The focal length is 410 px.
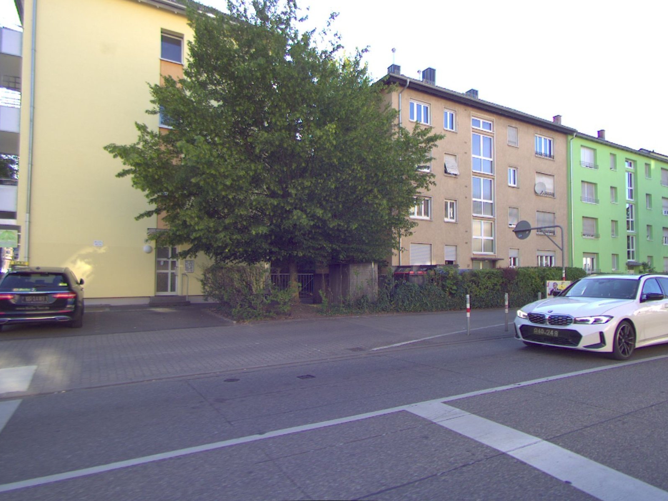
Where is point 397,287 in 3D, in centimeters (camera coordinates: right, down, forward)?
(217, 121, 1407)

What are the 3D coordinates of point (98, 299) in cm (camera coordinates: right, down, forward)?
(-902, 183, 1569)

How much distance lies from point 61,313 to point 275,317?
202 inches

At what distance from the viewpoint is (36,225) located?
1484 cm

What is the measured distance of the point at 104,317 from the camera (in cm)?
1112

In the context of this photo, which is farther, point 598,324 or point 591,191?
point 591,191

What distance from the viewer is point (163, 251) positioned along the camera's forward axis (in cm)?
1726

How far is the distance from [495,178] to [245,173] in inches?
861

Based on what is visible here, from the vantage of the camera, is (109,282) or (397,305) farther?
(109,282)

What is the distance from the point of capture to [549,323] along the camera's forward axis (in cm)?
773

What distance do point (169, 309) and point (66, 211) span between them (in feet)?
19.6

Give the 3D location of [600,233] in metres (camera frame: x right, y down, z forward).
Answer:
(21.96, -1.36, 34.03)

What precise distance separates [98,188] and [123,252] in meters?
2.54

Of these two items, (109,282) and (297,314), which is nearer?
(297,314)

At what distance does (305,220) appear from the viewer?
1085 centimetres

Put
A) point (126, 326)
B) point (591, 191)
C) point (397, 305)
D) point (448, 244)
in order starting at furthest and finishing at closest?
point (591, 191) > point (448, 244) > point (397, 305) > point (126, 326)

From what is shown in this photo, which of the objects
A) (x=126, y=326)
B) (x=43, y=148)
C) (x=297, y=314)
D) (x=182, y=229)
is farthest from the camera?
(x=43, y=148)

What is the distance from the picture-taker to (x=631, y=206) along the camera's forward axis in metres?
37.2

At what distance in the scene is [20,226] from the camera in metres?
14.6

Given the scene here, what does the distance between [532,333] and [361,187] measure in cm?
666

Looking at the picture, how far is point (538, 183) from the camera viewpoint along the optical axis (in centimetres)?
2968

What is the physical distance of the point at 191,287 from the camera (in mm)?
17498

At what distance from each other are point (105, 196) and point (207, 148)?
346 inches
